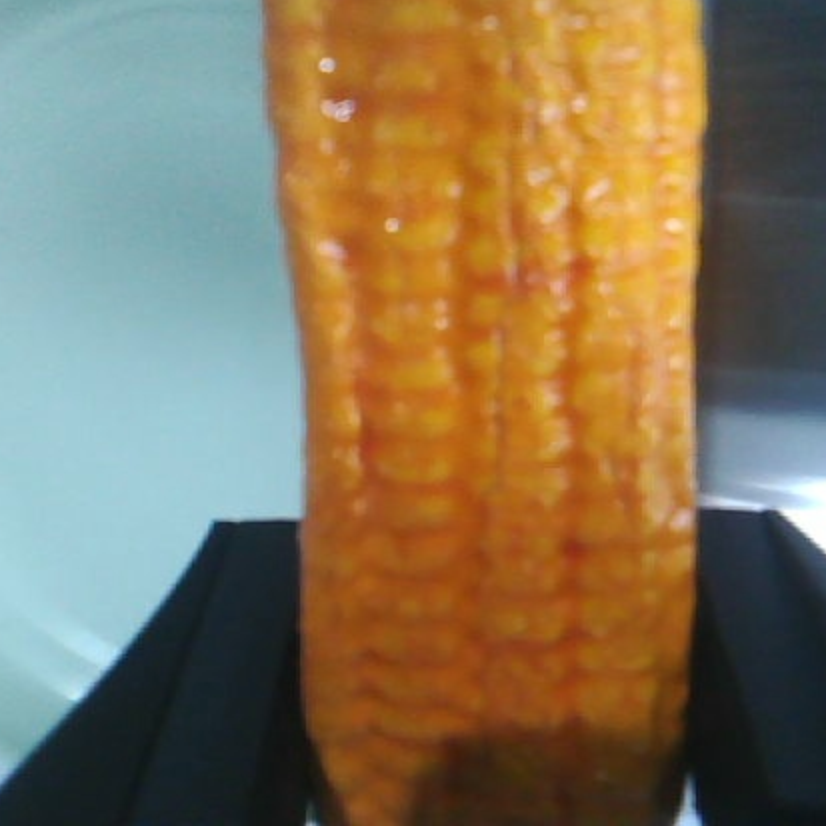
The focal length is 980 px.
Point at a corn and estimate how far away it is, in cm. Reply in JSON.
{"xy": [487, 57], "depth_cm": 8.1}
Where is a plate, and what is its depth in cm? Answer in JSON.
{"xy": [69, 351], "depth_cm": 22.9}
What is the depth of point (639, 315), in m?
0.09
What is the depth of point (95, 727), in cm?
7.7
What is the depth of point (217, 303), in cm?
22.2
